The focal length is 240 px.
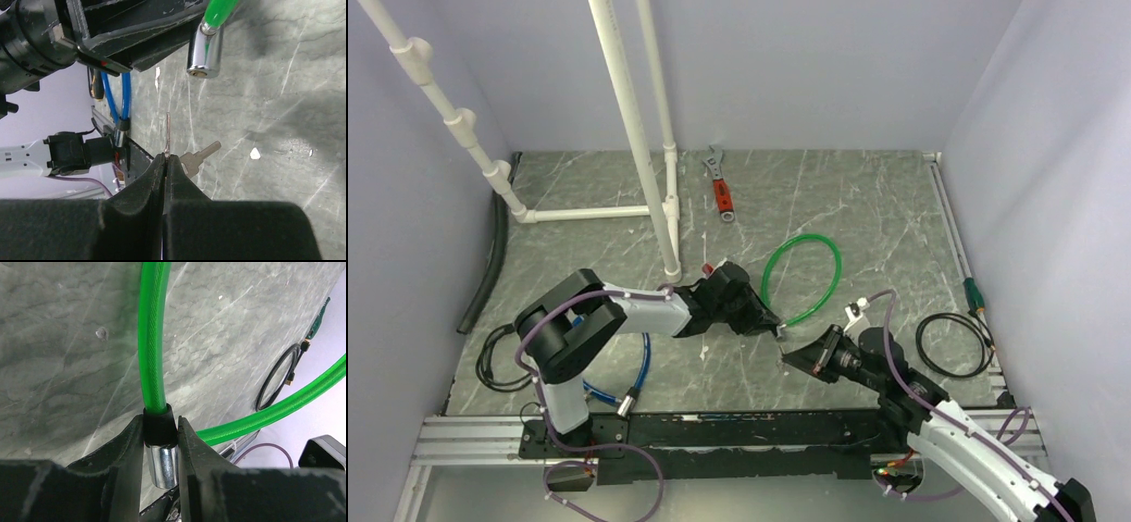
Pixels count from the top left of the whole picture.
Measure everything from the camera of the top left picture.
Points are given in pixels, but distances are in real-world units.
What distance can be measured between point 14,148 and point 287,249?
498 millimetres

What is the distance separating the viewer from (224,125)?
20.1 cm

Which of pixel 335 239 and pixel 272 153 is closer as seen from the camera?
pixel 335 239

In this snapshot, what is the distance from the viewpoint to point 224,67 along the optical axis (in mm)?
189

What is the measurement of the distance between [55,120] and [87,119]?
3.78 inches

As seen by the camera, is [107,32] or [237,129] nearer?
[107,32]

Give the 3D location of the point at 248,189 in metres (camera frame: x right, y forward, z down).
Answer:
(0.061, 0.187, 0.048)

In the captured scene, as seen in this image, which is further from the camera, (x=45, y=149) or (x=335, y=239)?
(x=45, y=149)

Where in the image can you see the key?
(198, 156)

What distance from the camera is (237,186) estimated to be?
0.20 meters

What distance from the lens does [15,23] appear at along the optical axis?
0.17 m

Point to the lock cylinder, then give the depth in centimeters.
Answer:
(204,51), 14.3 centimeters

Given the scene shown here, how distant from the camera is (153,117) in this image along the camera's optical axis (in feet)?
1.11

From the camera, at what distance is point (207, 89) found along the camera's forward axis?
8.38 inches

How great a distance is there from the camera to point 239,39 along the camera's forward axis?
16.9cm

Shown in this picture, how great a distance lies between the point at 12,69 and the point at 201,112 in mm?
166

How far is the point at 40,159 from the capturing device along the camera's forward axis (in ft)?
1.45

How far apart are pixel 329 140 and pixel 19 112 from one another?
2.597ft

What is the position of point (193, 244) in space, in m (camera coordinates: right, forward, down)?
(0.003, 0.029, 0.014)
